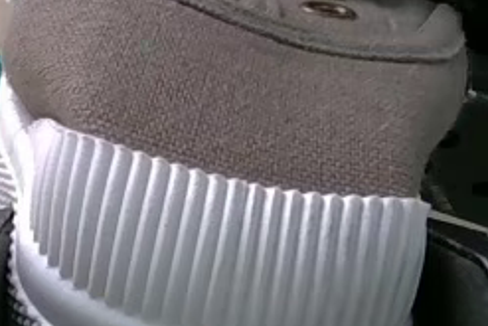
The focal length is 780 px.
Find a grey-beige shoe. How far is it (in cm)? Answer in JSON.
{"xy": [216, 129], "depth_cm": 8.2}
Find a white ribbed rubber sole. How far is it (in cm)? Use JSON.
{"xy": [212, 325], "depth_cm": 7.4}
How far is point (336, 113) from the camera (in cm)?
8.6
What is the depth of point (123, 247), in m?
0.07
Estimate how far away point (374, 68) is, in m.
0.09
